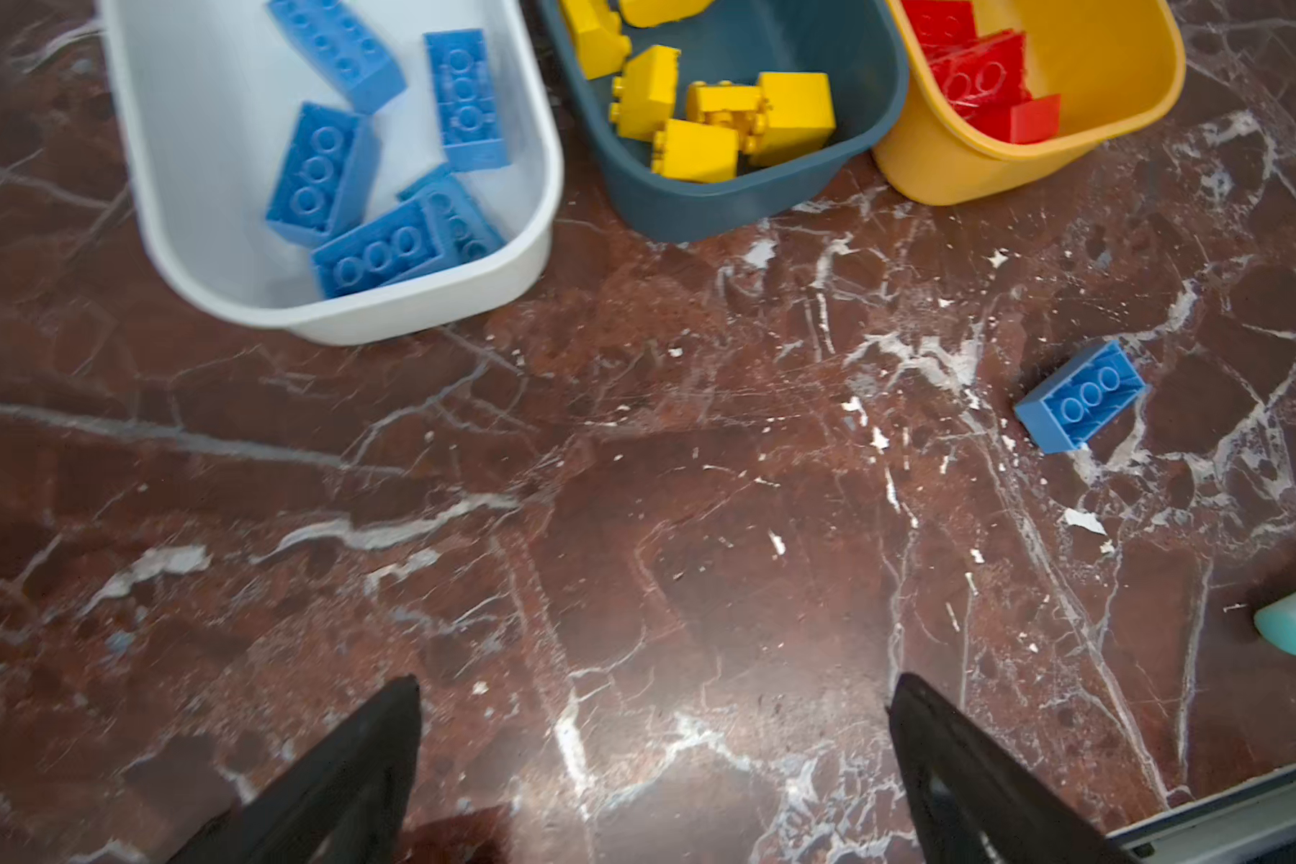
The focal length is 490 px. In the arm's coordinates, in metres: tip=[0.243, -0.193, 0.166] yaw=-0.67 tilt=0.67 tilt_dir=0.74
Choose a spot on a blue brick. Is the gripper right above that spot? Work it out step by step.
Blue brick: pixel (1096, 385)
Going straight down, the gripper lands at: (608, 600)
Offset right in the picture ≈ 0.276 m
Offset up in the picture ≈ 0.108 m
Picture right, in the arm's axes = (cos(yaw), sin(yaw)) = (cos(-0.67), sin(-0.67)) = (0.784, -0.621)
Picture up, in the arm's axes = (-sin(yaw), cos(yaw)) = (0.621, 0.784)
Move = offset right × picture right + offset up × picture up = 0.276 × (0.784, -0.621) + 0.108 × (0.621, 0.784) = (0.283, -0.087) m
Goal = tip + move = (0.243, -0.193) + (0.283, -0.087) = (0.526, -0.280) m
Length of the move = √(0.283² + (-0.087)²) = 0.296 m
Lined up (within 0.02 m)? 0.296 ≥ 0.02, so no
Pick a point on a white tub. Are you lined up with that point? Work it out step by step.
White tub: pixel (212, 82)
Going straight down, the gripper lands at: (608, 600)
Offset right in the picture ≈ -0.203 m
Offset up in the picture ≈ 0.241 m
Picture right, in the arm's axes = (cos(yaw), sin(yaw)) = (cos(-0.67), sin(-0.67)) = (0.784, -0.621)
Picture up, in the arm's axes = (-sin(yaw), cos(yaw)) = (0.621, 0.784)
Move = offset right × picture right + offset up × picture up = -0.203 × (0.784, -0.621) + 0.241 × (0.621, 0.784) = (-0.009, 0.315) m
Goal = tip + move = (0.243, -0.193) + (-0.009, 0.315) = (0.234, 0.122) m
Length of the move = √((-0.009)² + 0.315²) = 0.315 m
Lined up (within 0.02 m)? 0.315 ≥ 0.02, so no
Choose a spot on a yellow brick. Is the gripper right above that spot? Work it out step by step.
Yellow brick: pixel (692, 148)
Going straight down, the gripper lands at: (608, 600)
Offset right in the picture ≈ 0.039 m
Offset up in the picture ≈ 0.218 m
Picture right, in the arm's axes = (cos(yaw), sin(yaw)) = (cos(-0.67), sin(-0.67)) = (0.784, -0.621)
Picture up, in the arm's axes = (-sin(yaw), cos(yaw)) = (0.621, 0.784)
Move = offset right × picture right + offset up × picture up = 0.039 × (0.784, -0.621) + 0.218 × (0.621, 0.784) = (0.166, 0.147) m
Goal = tip + move = (0.243, -0.193) + (0.166, 0.147) = (0.409, -0.046) m
Length of the move = √(0.166² + 0.147²) = 0.222 m
Lined up (within 0.02 m)? 0.222 ≥ 0.02, so no
